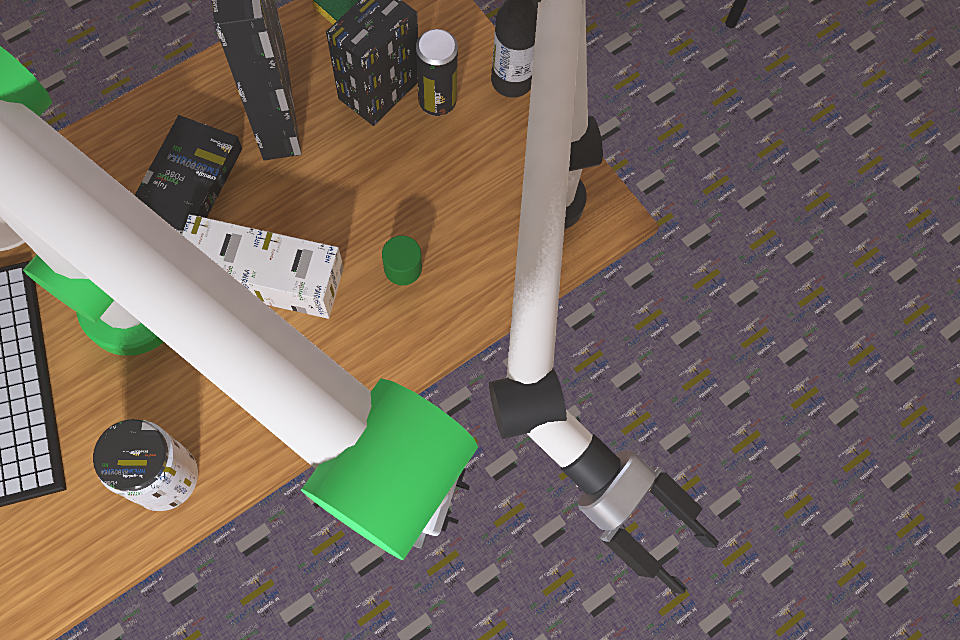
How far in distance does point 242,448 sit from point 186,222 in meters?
0.287

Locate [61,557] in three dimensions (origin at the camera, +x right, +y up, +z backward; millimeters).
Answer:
(-491, -279, -1183)

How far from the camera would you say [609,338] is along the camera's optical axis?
2.219 meters

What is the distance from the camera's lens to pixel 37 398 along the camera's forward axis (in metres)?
1.224

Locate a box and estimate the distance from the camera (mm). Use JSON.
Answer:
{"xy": [374, 56], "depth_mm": 1238}

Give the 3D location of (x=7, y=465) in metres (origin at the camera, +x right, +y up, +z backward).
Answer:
(-0.562, -0.173, -1.198)

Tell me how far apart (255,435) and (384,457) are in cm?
55.6

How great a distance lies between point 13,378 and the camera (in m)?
1.231

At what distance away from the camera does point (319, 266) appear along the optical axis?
1.233m

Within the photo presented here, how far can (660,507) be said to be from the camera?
6.905 feet

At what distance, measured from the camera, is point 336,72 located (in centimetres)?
131.9

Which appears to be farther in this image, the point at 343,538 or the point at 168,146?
the point at 343,538

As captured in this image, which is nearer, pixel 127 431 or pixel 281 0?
pixel 127 431

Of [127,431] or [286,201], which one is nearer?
[127,431]

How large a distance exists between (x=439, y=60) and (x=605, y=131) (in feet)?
3.875

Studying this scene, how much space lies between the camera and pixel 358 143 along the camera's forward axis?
4.490ft

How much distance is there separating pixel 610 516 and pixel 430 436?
0.330 meters

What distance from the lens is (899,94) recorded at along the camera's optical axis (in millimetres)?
2443
